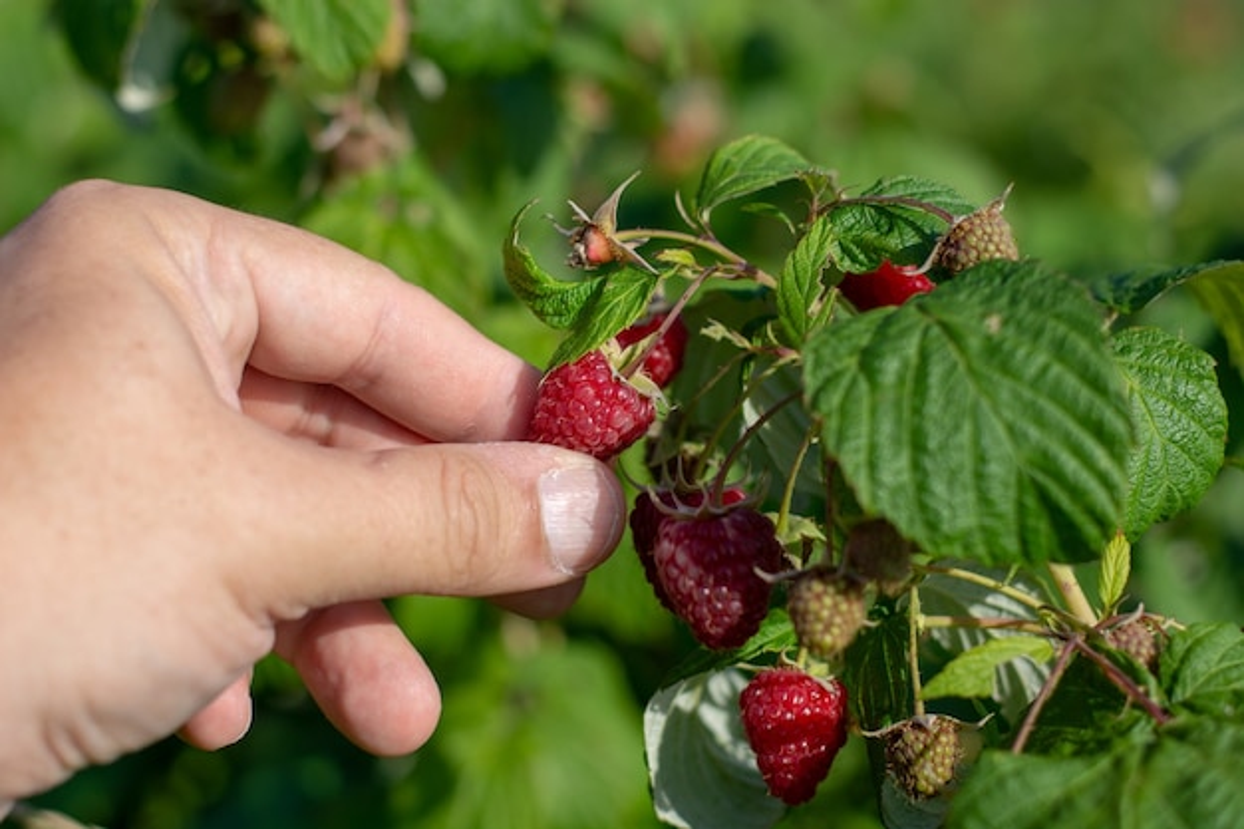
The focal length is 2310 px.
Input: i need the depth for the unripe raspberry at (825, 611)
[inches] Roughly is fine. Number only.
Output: 14
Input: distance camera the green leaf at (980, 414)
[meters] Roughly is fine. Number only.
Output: 0.33
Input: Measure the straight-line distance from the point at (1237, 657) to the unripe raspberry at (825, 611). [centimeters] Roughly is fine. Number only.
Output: 7
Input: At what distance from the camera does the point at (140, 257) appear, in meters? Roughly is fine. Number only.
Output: 0.39
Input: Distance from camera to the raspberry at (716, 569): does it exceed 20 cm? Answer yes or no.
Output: yes
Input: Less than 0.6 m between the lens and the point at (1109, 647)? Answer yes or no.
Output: yes
